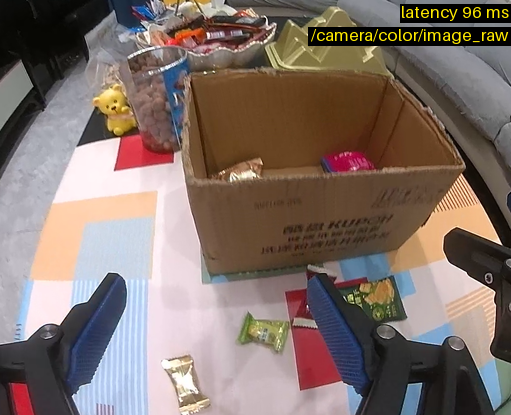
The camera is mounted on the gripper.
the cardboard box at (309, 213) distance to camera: 20.6 centimetres
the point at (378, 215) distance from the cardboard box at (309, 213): 7.0 centimetres
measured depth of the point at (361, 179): 17.8 centimetres
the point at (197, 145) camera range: 25.6 centimetres
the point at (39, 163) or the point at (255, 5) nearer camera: The point at (39, 163)
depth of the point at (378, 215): 22.4 centimetres
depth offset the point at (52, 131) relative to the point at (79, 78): -37.9 centimetres
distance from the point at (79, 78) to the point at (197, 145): 191.7 centimetres
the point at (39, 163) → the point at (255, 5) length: 163.7 centimetres
